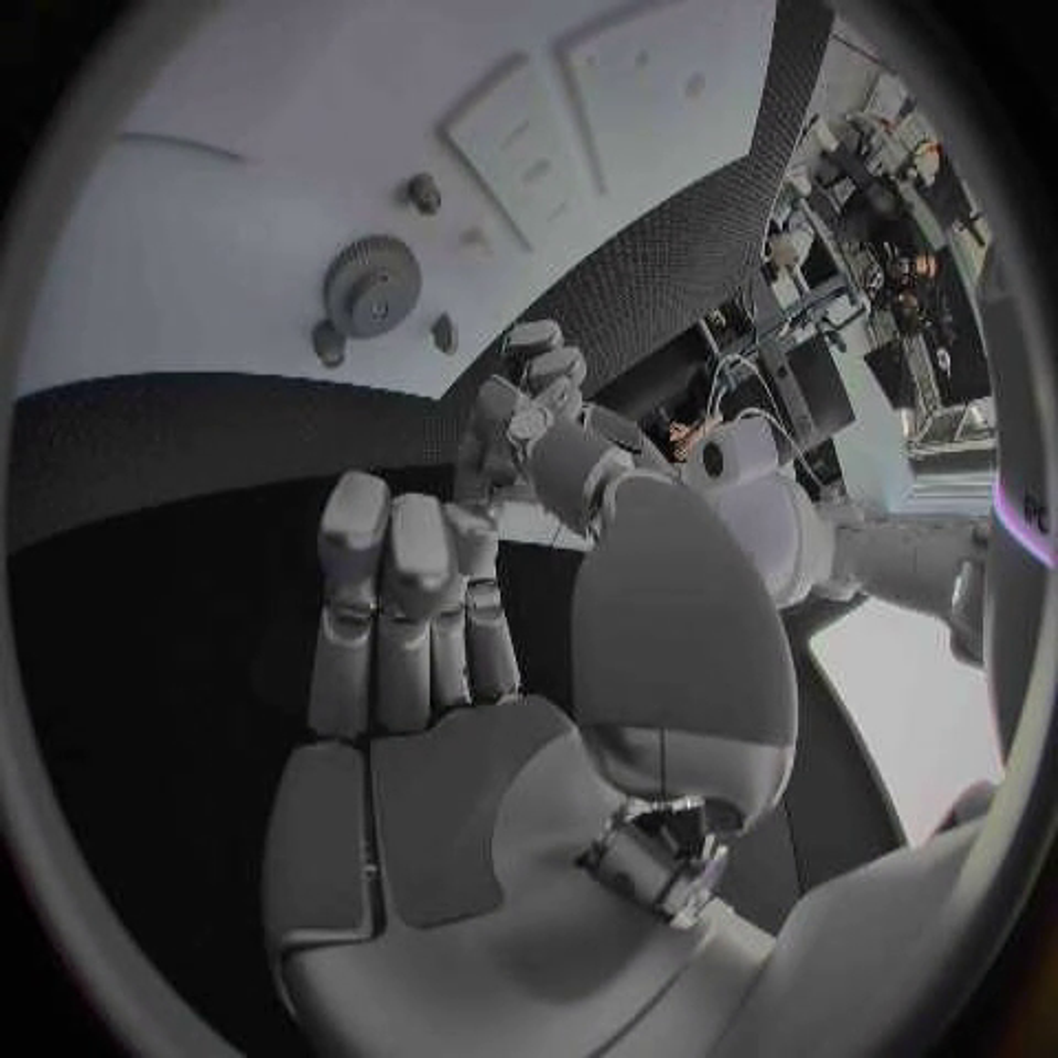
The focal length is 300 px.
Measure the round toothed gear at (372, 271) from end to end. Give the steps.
Physical span ≈ 5.0 cm
Opposite edges: (372, 236), (372, 336)
Span in the image = 336 - 236 = 100 px
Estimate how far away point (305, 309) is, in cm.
13.3
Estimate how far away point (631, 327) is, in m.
0.407
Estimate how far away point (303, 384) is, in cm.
18.4
